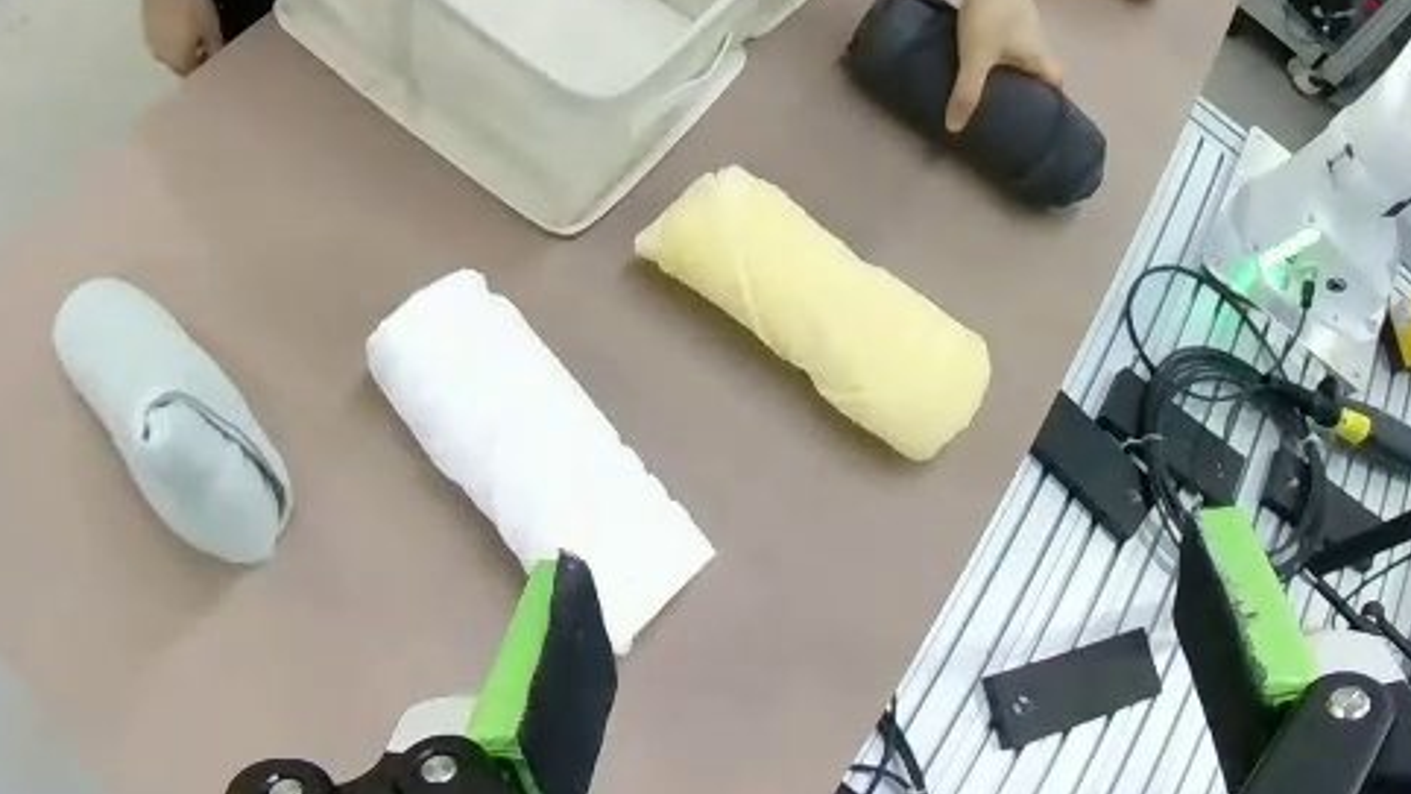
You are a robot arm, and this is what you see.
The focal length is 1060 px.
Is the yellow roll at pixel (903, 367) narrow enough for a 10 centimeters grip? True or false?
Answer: True
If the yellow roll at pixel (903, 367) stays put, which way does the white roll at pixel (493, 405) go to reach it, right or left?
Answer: Right
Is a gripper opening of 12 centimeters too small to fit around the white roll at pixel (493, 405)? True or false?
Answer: False
